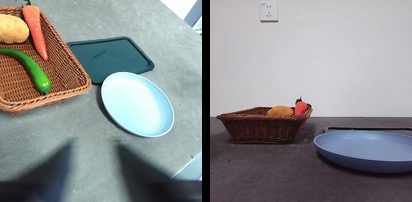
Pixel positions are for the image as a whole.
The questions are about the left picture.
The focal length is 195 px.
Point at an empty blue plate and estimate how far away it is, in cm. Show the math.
Position in the image: (136, 104)
Edge pixels: (104, 81), (170, 129)
Size in the image = sqrt((170 - 104)^2 + (129 - 81)^2) = 82 px
Real size ≈ 19.9 cm
Distance = focal length * real size / size in the image = 195 * 19.9 / 82 = 47.3 cm
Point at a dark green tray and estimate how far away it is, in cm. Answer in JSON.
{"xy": [111, 56], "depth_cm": 60.0}
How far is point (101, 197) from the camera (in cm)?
34.3
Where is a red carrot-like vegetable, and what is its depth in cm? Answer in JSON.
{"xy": [35, 30], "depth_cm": 46.7}
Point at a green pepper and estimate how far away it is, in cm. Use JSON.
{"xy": [27, 66], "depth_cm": 41.6}
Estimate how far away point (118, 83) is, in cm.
53.2
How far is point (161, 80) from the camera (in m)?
0.619
